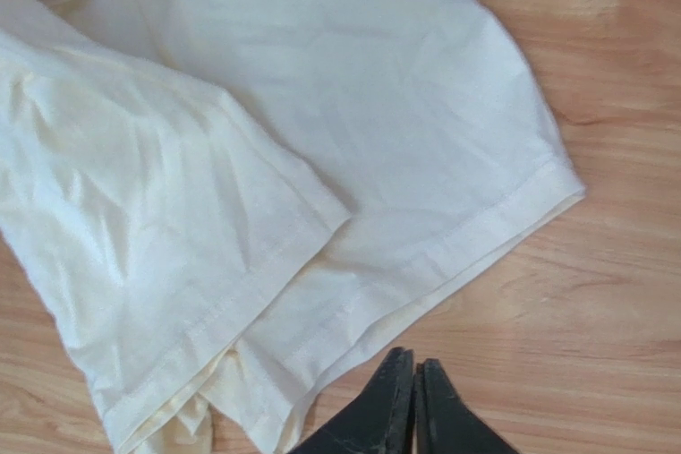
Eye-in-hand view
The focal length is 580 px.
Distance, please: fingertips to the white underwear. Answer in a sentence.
I'd put it at 141mm.
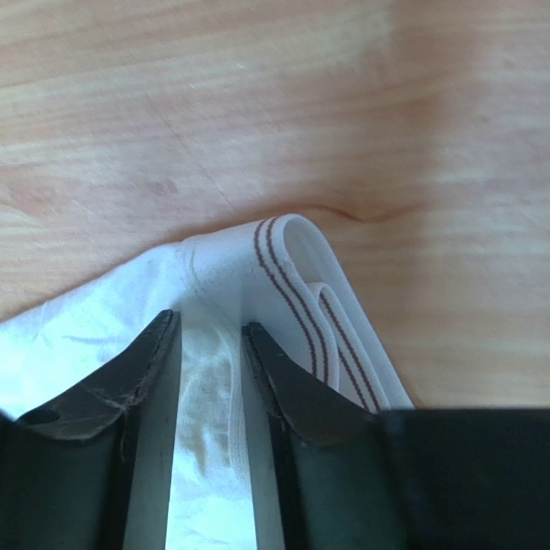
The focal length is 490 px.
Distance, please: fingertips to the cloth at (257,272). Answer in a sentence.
I'd put it at 24mm.
